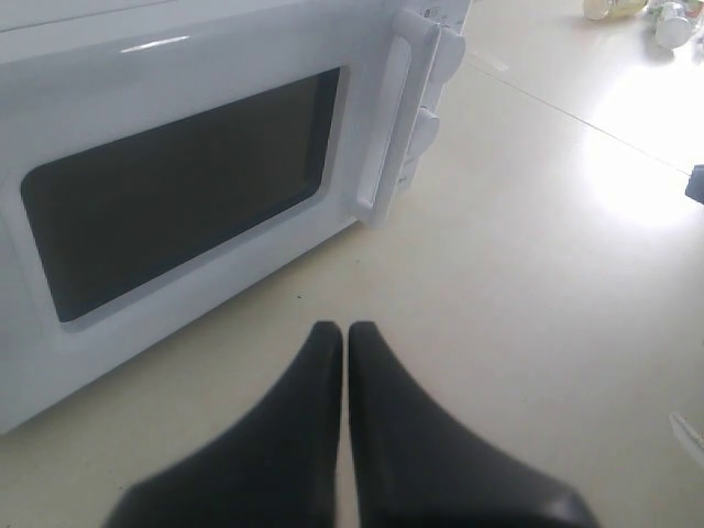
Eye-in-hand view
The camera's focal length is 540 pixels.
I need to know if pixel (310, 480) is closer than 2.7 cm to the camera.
No.

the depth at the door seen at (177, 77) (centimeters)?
About 28.8 cm.

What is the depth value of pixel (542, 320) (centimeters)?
About 51.2 cm.

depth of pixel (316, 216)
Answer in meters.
About 0.497 m.

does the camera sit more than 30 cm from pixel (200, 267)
Yes.

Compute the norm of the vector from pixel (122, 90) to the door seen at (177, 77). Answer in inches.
About 1.3 in.

